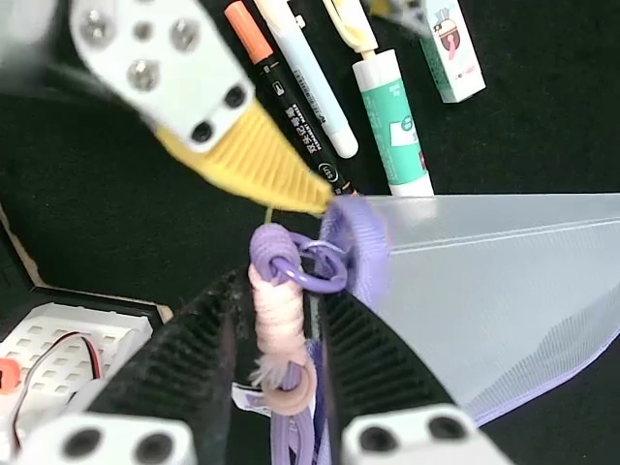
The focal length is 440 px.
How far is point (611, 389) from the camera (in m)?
0.291
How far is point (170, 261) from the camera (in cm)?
22.8
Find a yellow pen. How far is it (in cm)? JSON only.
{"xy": [349, 23], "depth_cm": 20.1}
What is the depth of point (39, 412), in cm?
21.5
